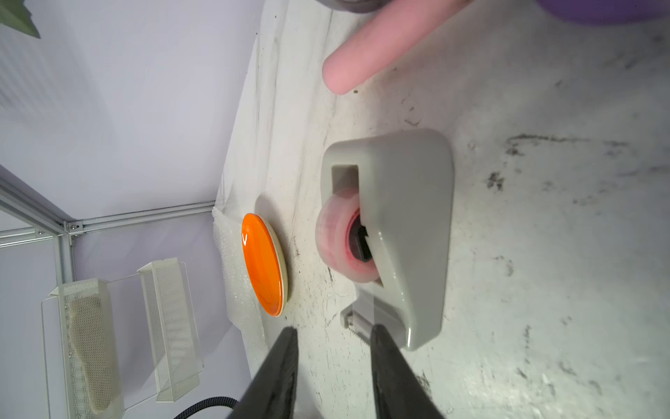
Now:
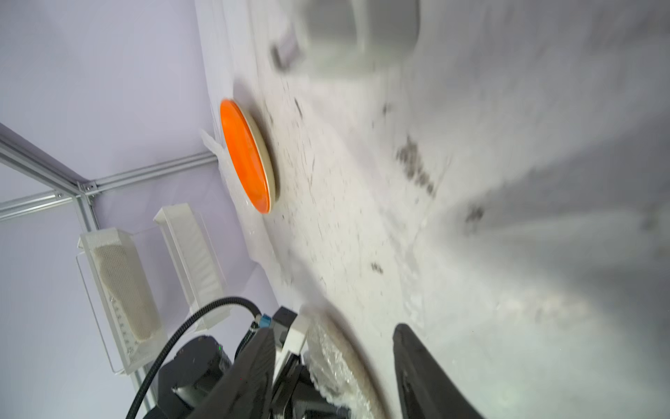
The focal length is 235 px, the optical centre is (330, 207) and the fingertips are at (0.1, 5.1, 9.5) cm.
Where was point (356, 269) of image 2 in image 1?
[359, 414]
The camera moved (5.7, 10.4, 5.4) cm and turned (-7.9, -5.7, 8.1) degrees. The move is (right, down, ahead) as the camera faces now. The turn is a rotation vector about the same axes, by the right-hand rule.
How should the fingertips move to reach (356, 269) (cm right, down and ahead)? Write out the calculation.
In image 1: (359, 414)
Lens distortion: small, but non-square pixels can throw off triangulation
Estimated depth ≈ 20.2 cm
Right of the camera ≈ 2.2 cm
Down from the camera ≈ 5.0 cm
From the fingertips = (right, down, depth) - fingertips = (2.2, 5.0, 20.2) - (0.1, 5.1, 9.5) = (2.1, -0.1, 10.7) cm
Between the fingers? no
